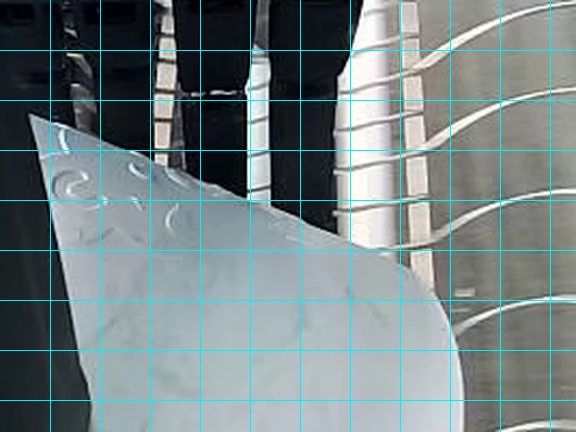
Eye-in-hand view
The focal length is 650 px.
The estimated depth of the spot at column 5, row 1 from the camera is 77 mm.
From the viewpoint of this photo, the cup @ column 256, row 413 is 94 mm away.
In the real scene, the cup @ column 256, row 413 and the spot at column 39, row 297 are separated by 41 mm, point to point.
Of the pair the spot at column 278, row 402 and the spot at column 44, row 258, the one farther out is the spot at column 278, row 402.
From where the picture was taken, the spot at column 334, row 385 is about 99 mm away.
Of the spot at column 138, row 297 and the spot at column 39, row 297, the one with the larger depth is the spot at column 138, row 297.
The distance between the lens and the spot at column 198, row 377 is 91 mm.
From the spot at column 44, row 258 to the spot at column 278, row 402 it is 44 mm.
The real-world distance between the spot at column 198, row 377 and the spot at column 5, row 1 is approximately 57 mm.
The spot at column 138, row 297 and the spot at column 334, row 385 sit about 32 mm from each other.
